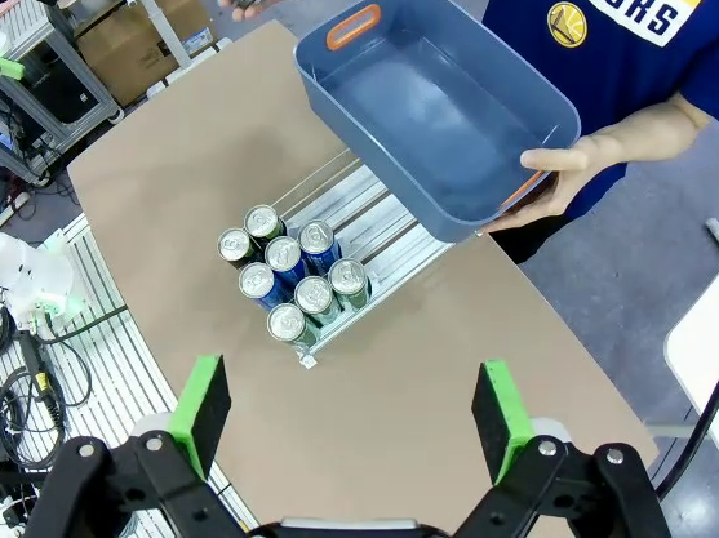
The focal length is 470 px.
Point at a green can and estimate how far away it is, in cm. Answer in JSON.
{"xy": [349, 279], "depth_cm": 62.8}
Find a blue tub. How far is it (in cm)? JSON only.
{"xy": [420, 89], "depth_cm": 59.4}
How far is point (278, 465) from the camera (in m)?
0.686
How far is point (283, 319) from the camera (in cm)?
61.9
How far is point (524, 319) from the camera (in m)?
0.718
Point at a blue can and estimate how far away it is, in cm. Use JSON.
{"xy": [316, 240], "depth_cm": 65.2}
